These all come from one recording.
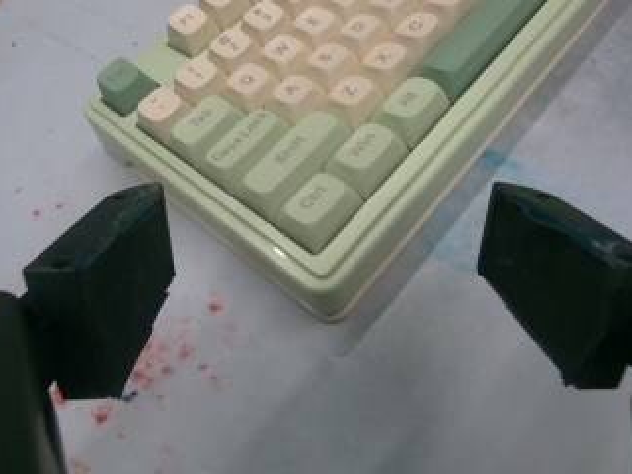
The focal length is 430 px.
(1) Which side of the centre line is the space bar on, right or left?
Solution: right
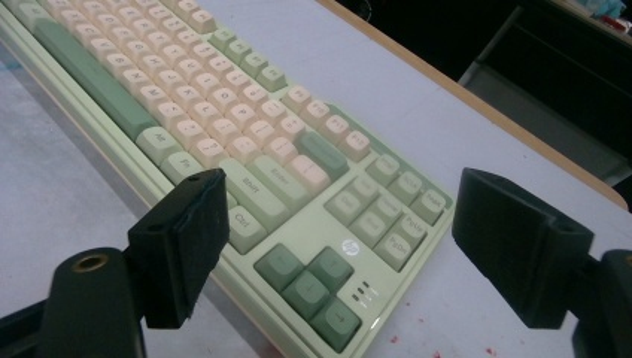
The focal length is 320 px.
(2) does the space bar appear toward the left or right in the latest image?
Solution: left
